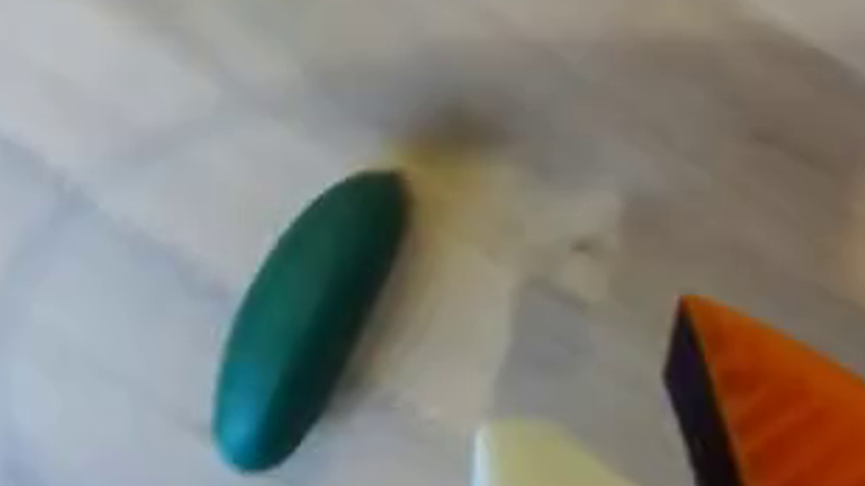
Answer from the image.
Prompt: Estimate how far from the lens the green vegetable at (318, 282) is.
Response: 282 millimeters

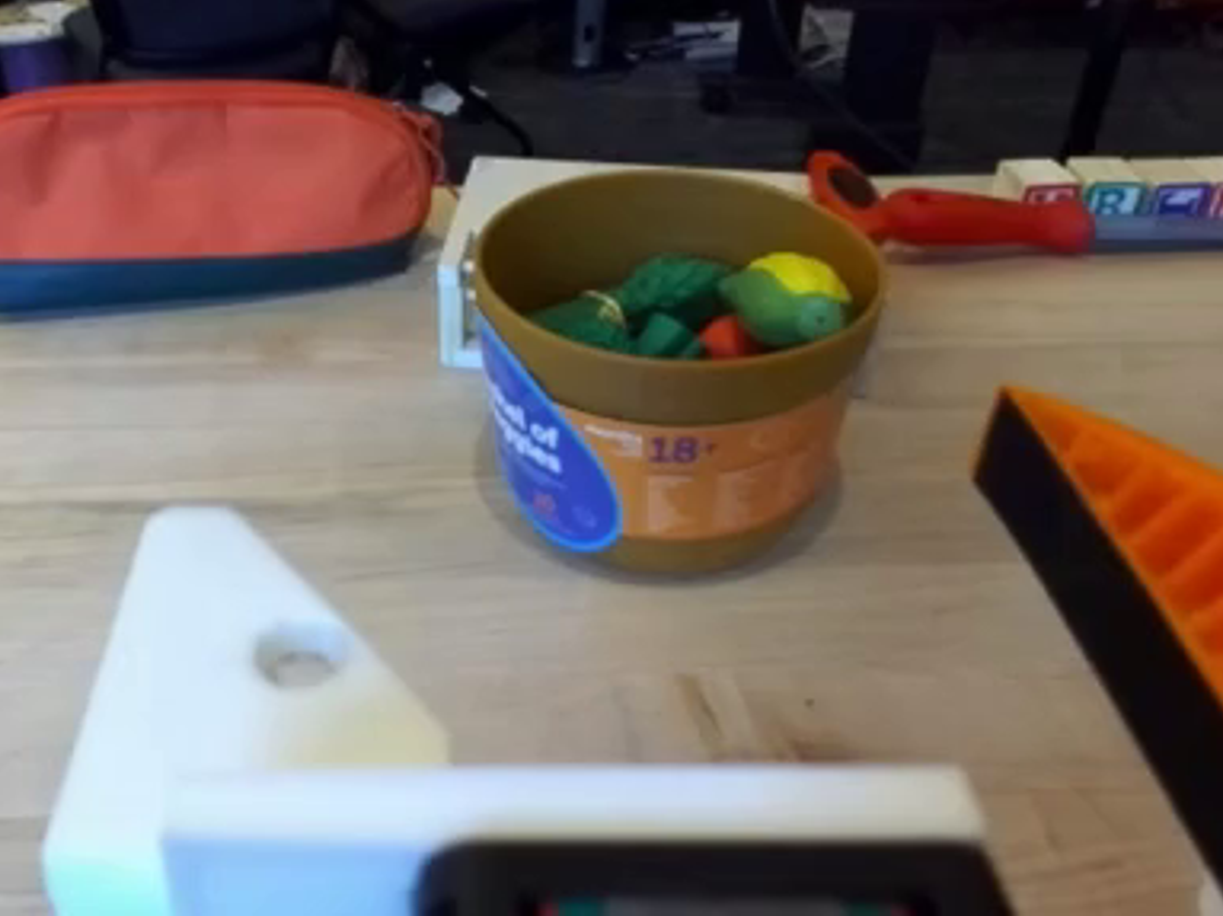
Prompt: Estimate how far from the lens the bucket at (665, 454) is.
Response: 368 millimeters

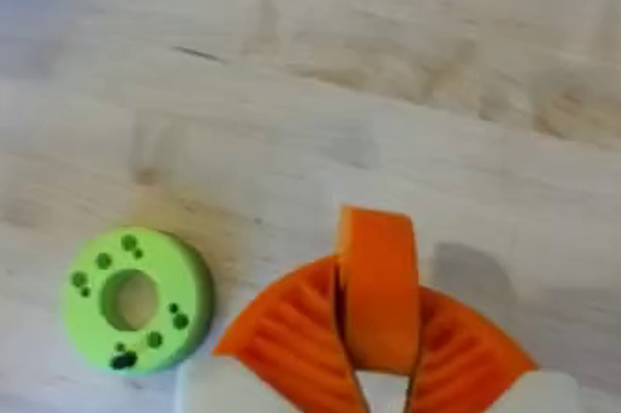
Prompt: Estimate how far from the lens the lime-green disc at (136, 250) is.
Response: 410 millimeters

